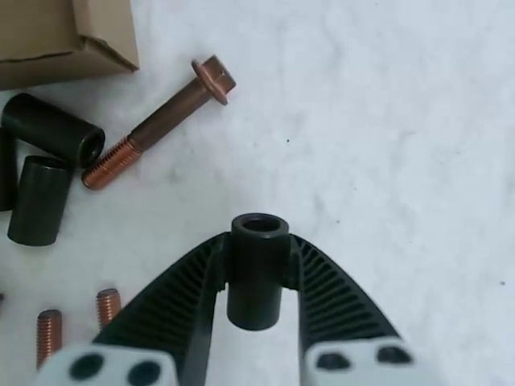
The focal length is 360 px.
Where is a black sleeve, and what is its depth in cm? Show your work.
Position in the image: (255, 278)
Edge pixels: (260, 330), (265, 213)
Span in pixels = sqrt((265 - 260)^2 + (330 - 213)^2) = 117 px
Physical span: about 4.0 cm
Distance from the camera = focal length * physical span / span in pixels = 360 * 4.0 / 117 = 12.3 cm
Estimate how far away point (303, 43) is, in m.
0.149
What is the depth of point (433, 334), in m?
0.158
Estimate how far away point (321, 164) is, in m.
0.153
